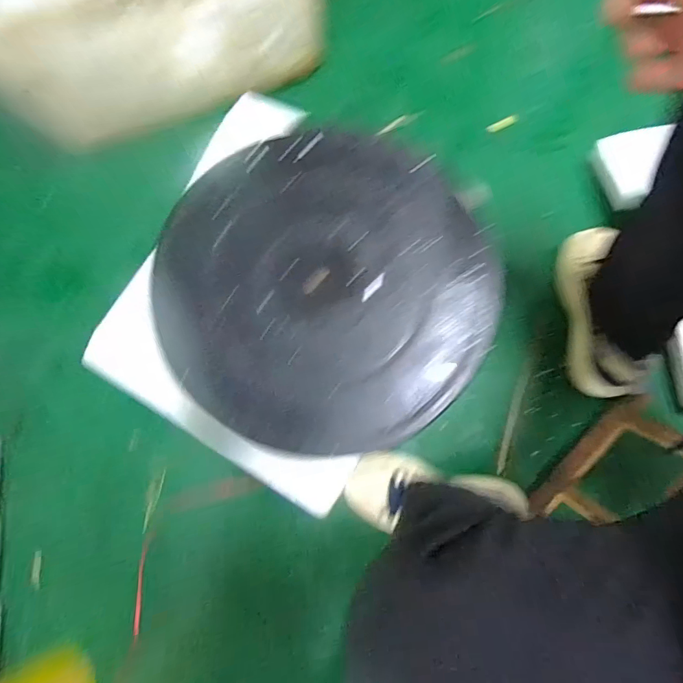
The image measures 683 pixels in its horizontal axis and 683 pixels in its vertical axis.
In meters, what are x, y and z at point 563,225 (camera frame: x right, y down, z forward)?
(0.410, -0.215, 0.735)

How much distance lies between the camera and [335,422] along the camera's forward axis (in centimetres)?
41.8

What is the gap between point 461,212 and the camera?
44.8 cm

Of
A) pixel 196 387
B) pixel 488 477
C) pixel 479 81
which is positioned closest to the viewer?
pixel 196 387

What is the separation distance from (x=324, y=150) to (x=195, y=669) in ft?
2.601

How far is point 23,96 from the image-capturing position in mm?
692

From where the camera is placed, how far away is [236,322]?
441 mm

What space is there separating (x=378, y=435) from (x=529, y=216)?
1.897 ft

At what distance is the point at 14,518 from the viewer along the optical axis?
2.158 feet

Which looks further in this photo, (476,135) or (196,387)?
(476,135)

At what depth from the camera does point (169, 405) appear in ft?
1.436

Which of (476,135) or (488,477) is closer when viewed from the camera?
(488,477)

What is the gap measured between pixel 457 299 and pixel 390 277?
0.255 feet

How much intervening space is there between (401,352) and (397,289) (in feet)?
0.229

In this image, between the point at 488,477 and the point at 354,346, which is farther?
the point at 488,477

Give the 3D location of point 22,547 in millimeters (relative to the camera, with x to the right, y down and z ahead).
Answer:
(-523, 337, 652)

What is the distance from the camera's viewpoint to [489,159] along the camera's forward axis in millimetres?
776

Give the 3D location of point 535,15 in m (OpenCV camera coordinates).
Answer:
(0.357, -0.600, 0.732)

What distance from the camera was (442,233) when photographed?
1.476ft

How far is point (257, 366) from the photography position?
43.3cm

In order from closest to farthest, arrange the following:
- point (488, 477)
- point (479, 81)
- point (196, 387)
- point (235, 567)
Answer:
1. point (196, 387)
2. point (488, 477)
3. point (235, 567)
4. point (479, 81)

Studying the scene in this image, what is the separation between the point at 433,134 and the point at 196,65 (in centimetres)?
46.5

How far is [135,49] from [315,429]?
71.0cm
